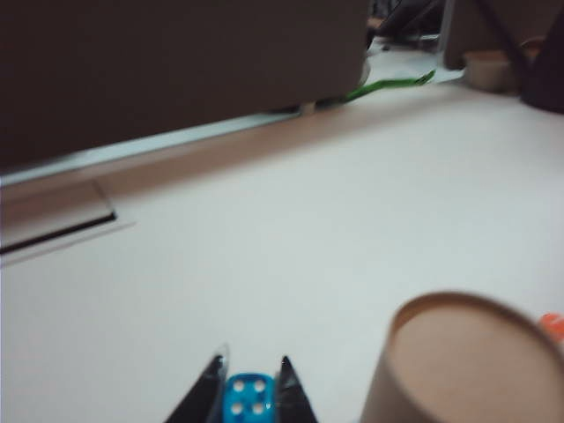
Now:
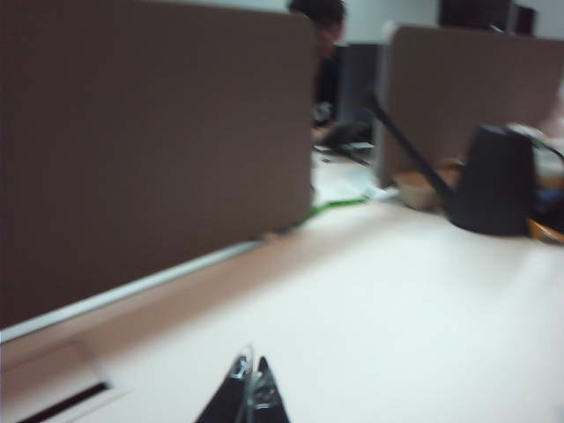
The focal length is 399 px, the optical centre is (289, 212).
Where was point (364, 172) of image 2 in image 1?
[428, 58]
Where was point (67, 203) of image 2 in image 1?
[70, 26]
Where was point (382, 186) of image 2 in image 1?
[447, 65]
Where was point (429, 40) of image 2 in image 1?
out of view
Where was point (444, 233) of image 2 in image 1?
[515, 112]
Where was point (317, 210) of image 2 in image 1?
[366, 89]
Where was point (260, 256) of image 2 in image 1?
[293, 126]
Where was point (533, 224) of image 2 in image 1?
out of view
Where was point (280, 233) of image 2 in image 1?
[321, 107]
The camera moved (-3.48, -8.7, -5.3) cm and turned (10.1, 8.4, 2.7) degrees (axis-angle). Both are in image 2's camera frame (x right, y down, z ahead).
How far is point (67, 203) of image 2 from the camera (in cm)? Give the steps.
In image 1: (70, 26)
Lens distortion: small
Corrected for the turn = (70, 26) rotated by (-10.1, -8.4, -2.7) degrees = (-3, 105)
Parallax in y = 105 − 203 = -98 px
Pixels from centre = 105 − 212 = -107 px
Depth = (focal length × move down − pixels from centre × move ahead) ÷ parallax = (399 × (-8.7) − (-107) × (-5.3)) ÷ (-98) = (-3471.3 − 567.1) ÷ (-98) = -4038.4 ÷ (-98) = 41.2 cm
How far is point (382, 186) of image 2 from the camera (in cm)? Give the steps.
In image 1: (447, 65)
Lens distortion: small
Corrected for the turn = (447, 65) rotated by (-10.1, -8.4, -2.7) degrees = (372, 140)
Parallax in y = 140 − 186 = -46 px
Pixels from centre = 140 − 212 = -72 px
Depth = (focal length × move down − pixels from centre × move ahead) ÷ parallax = (399 × (-8.7) − (-72) × (-5.3)) ÷ (-46) = (-3471.3 − 381.6) ÷ (-46) = -3852.9 ÷ (-46) = 83.8 cm
